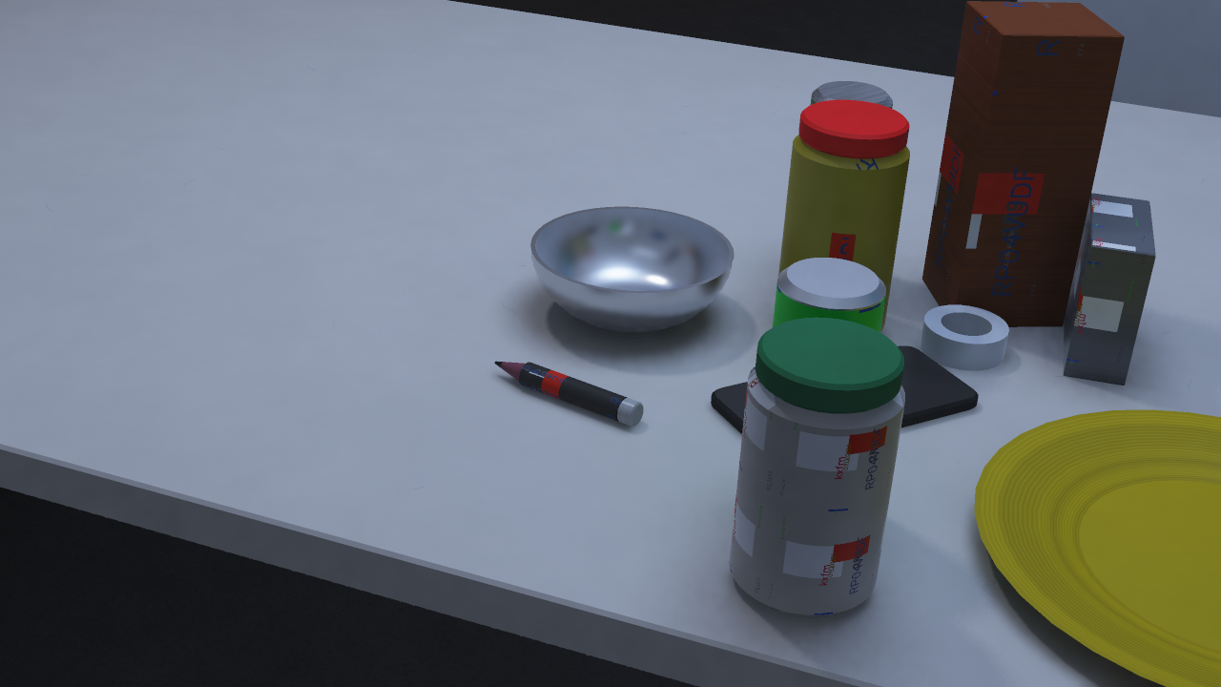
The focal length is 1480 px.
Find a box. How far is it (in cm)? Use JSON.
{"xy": [1108, 289], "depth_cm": 88.8}
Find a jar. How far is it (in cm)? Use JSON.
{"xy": [817, 465], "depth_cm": 65.6}
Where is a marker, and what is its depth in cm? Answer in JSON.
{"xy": [575, 391], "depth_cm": 85.6}
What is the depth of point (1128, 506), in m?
0.791
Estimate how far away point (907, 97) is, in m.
1.378
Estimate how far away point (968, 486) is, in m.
0.809
